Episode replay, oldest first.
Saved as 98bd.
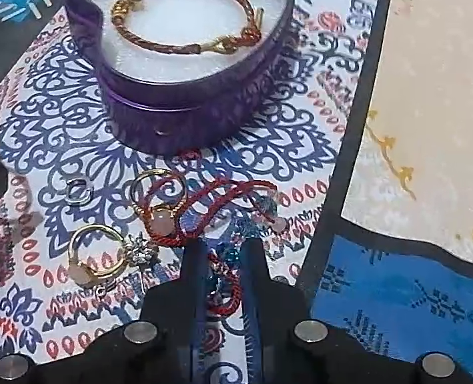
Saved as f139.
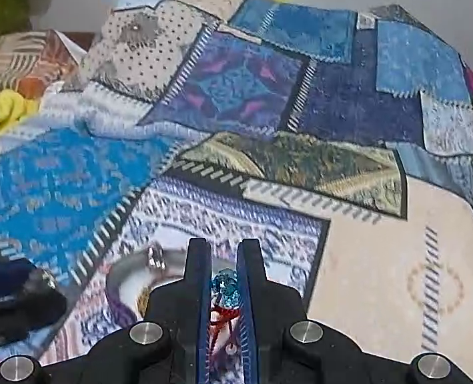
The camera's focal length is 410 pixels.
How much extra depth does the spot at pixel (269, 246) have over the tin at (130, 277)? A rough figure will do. Along the optical axis, the spot at pixel (269, 246) is offset behind the tin at (130, 277) by 67 mm.
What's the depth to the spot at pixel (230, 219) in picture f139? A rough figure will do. The spot at pixel (230, 219) in picture f139 appears at a camera distance of 375 mm.
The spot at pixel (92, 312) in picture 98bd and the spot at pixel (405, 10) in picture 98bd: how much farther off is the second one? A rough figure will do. The front-to-back separation from the spot at pixel (92, 312) in picture 98bd back to the spot at pixel (405, 10) in picture 98bd is 92 mm.
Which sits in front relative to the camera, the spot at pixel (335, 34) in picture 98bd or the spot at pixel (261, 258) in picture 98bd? Of the spot at pixel (261, 258) in picture 98bd and the spot at pixel (335, 34) in picture 98bd, the one nearer the lens is the spot at pixel (261, 258) in picture 98bd.
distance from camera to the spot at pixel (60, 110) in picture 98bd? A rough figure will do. The depth of the spot at pixel (60, 110) in picture 98bd is 155 mm.
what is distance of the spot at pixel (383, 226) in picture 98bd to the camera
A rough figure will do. Along the camera's viewing axis, the spot at pixel (383, 226) in picture 98bd is 140 mm out.
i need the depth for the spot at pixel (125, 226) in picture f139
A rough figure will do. The camera is separated from the spot at pixel (125, 226) in picture f139 by 360 mm.
